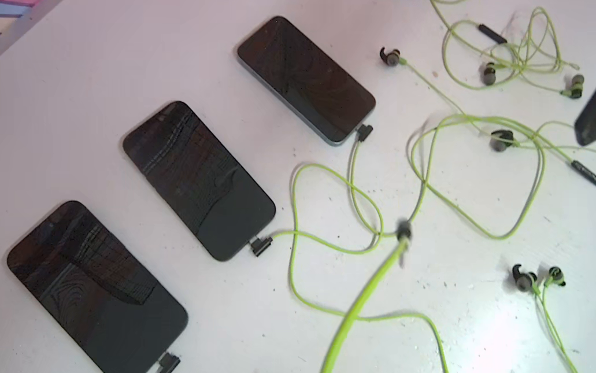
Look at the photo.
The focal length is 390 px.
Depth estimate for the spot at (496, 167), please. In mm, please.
394 millimeters
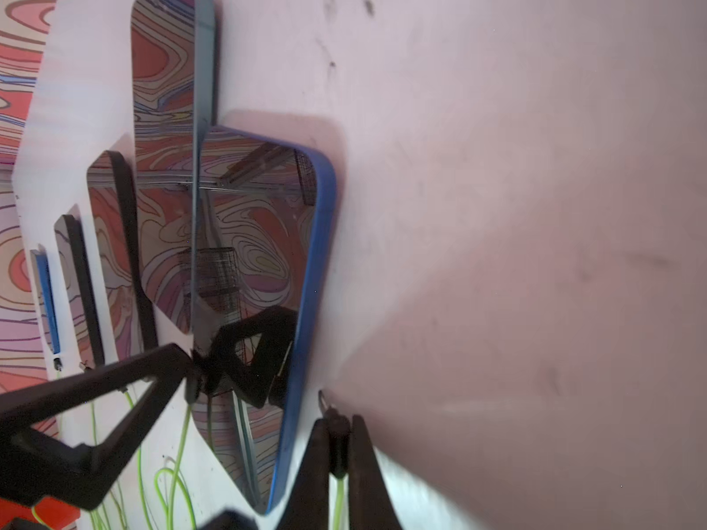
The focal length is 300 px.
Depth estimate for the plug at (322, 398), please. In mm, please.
111 millimeters
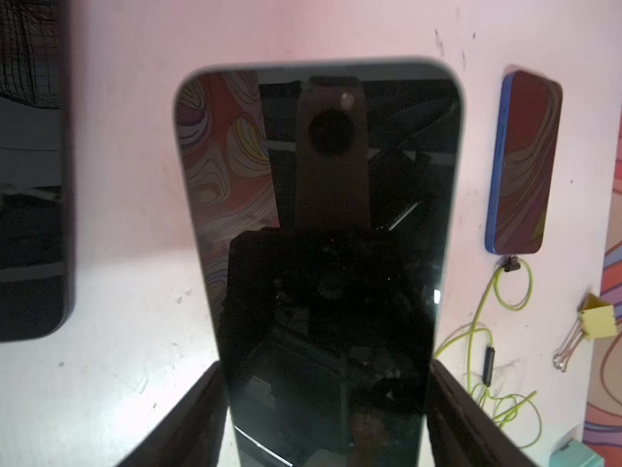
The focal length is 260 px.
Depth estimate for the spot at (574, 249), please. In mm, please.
289 millimeters
